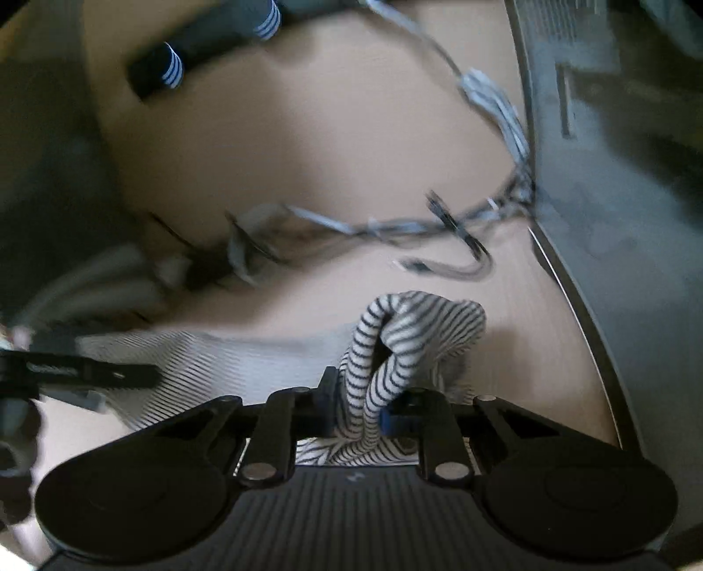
(1) Give me the range from the camera to the spot at pixel 435,444. Give it in millimetres.
Solution: 65
(2) From where the camera stands, is the spot at pixel 570,263 or the spot at pixel 156,59 closer?
Solution: spot at pixel 570,263
(3) Q: distance between the spot at pixel 435,444 and the spot at pixel 379,479, in millimetres?
Solution: 16
(4) Looking at this photo, what's the depth of the spot at pixel 285,240, in millimetres?
Solution: 432
(5) Please give distance of the spot at pixel 570,263 from the spot at pixel 285,240. Give it in millimetres.
Solution: 341
(6) From where this photo was taken, how far away is the spot at pixel 379,479, in millimetres?
Solution: 56
(7) Say the depth of the spot at pixel 267,326. Give it in millimetres.
Solution: 353
